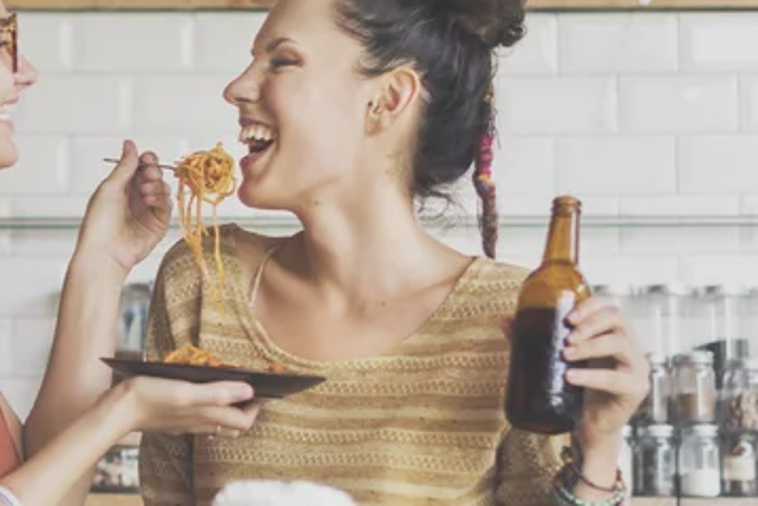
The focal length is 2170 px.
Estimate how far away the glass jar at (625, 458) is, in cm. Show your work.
Edge pixels: (626, 425), (628, 491)
Actual size ≈ 15.9 cm
Apparent size = √((628 - 626)² + (491 - 425)²) = 66 px
Depth = focal length · actual size / apparent size = 2170 · 15.9 / 66 = 522.8 cm
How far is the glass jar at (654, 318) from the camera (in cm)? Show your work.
Edge pixels: (654, 284), (656, 361)
Actual size ≈ 19.6 cm
Apparent size = √((656 - 654)² + (361 - 284)²) = 77 px
Depth = focal length · actual size / apparent size = 2170 · 19.6 / 77 = 552.4 cm
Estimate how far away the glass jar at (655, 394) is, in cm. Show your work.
Edge pixels: (664, 356), (649, 424)
Actual size ≈ 16.8 cm
Apparent size = √((664 - 649)² + (424 - 356)²) = 70 px
Depth = focal length · actual size / apparent size = 2170 · 16.8 / 70 = 520.8 cm
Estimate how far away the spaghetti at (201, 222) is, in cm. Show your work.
Edge pixels: (203, 150), (215, 303)
Actual size ≈ 23.9 cm
Apparent size = √((215 - 203)² + (303 - 150)²) = 153 px
Depth = focal length · actual size / apparent size = 2170 · 23.9 / 153 = 339.0 cm
